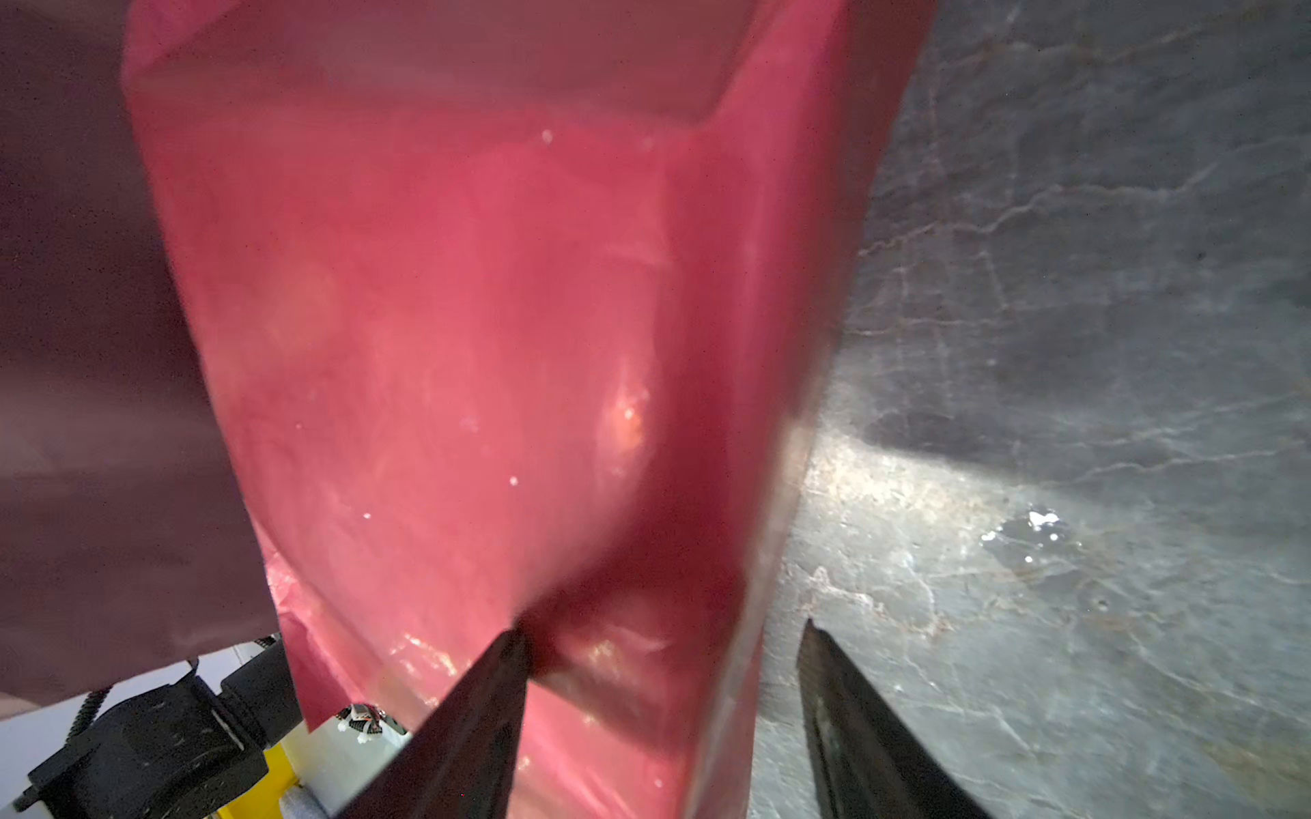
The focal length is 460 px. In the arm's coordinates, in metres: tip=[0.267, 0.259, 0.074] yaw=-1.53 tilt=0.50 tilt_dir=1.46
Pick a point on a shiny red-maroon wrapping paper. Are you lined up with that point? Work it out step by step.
Shiny red-maroon wrapping paper: at (512, 217)
Spot straight below the gripper: (657, 657)
Gap right in the picture ~ -0.011 m
Gap up in the picture ~ 0.081 m
Picture right, in the arm's axes = (cos(yaw), sin(yaw)) = (cos(-1.53), sin(-1.53)) = (0.041, -0.999)
Picture up, in the arm's axes = (-sin(yaw), cos(yaw)) = (0.999, 0.041)
Move = gap right * picture right + gap up * picture up = -0.011 * (0.041, -0.999) + 0.081 * (0.999, 0.041) = (0.080, 0.014) m
Goal = tip + move = (0.267, 0.259) + (0.080, 0.014) = (0.347, 0.273) m
Distance to move = sqrt(0.080**2 + 0.014**2) = 0.081 m
Lined up (within 0.02 m)? 0.081 >= 0.02, so no
